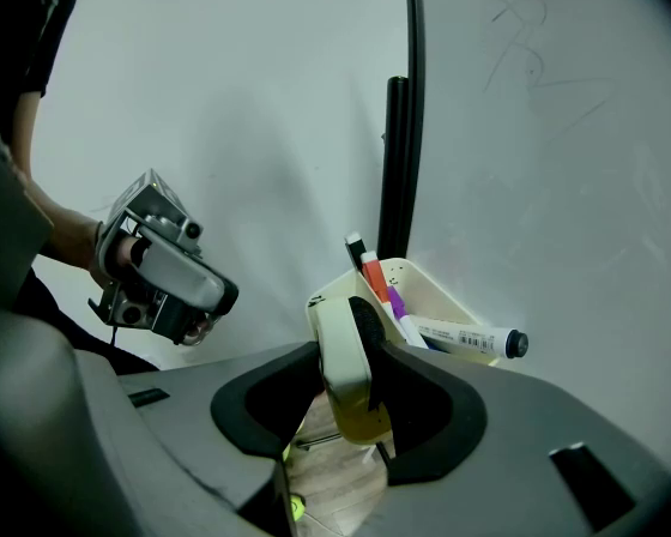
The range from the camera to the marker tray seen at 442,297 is 0.127 m.
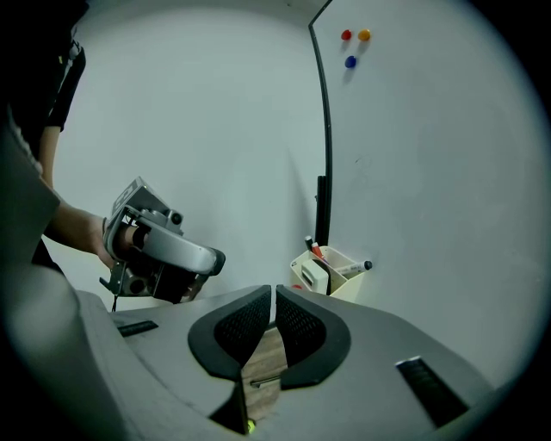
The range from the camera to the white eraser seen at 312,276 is 0.189 m.
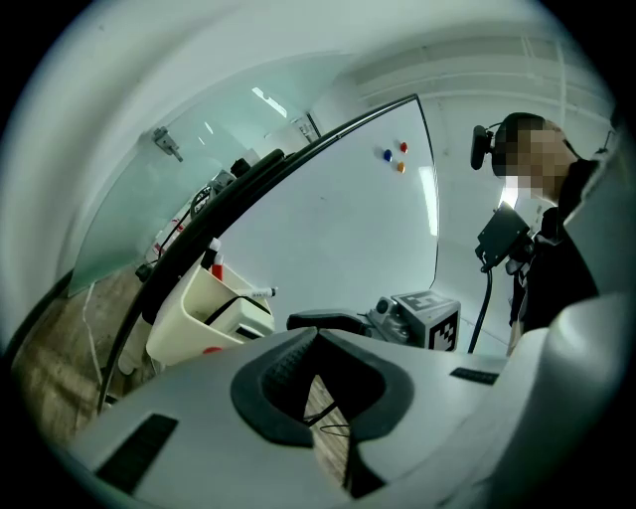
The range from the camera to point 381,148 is 0.290 m.
